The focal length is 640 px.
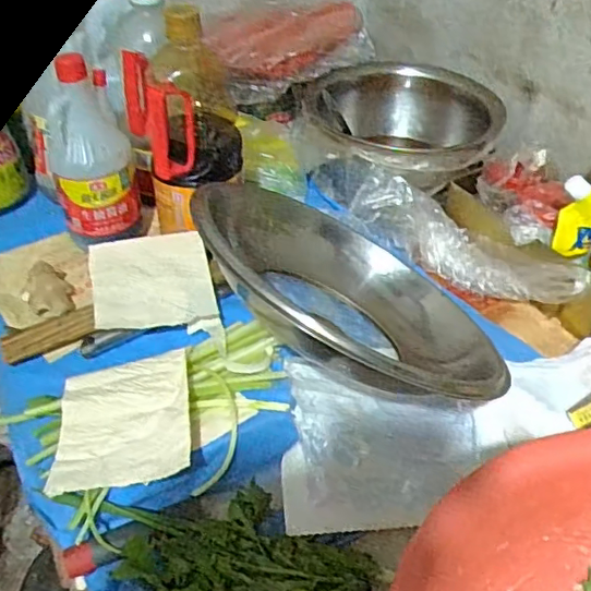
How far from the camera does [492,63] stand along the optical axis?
96.3cm

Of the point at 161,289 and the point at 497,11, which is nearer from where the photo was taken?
the point at 161,289

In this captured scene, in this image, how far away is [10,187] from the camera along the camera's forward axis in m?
0.81

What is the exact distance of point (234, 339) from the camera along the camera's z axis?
0.62 metres

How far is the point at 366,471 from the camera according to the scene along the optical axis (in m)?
0.54

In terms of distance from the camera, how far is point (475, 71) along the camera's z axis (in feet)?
3.31

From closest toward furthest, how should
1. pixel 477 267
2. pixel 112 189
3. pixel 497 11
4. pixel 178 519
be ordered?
pixel 178 519 → pixel 112 189 → pixel 477 267 → pixel 497 11

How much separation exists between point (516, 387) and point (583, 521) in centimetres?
25.0

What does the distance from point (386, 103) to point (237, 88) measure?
223mm

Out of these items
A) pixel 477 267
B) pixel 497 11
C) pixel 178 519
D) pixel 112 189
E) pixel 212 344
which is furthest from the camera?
pixel 497 11

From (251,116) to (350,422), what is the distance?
0.57 meters

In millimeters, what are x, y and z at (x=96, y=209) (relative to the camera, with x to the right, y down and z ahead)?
(-215, -92, 693)

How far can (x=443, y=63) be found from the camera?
41.45 inches

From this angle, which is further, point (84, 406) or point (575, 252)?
point (575, 252)

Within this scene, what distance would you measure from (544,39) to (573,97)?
0.293 ft

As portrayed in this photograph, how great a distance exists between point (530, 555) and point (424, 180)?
21.83 inches

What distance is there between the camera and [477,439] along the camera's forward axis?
59.4cm

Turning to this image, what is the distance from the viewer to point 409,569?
1.121 feet

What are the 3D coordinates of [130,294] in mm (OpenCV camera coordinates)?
(-165, -1, 642)

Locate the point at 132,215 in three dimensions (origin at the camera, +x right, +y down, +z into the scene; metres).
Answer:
(-0.186, -0.092, 0.734)

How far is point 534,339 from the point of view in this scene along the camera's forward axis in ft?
2.46

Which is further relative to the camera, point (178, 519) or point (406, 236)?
point (406, 236)

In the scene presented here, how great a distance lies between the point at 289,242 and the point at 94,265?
21.5cm
